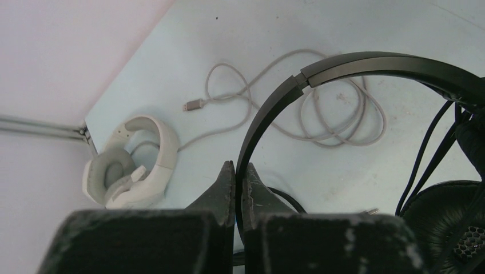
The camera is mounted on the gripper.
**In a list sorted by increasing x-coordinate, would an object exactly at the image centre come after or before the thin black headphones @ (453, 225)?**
Before.

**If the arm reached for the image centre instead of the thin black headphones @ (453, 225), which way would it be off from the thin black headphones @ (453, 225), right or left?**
Left.

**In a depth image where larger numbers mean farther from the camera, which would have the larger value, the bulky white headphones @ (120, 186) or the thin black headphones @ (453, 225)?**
The bulky white headphones.

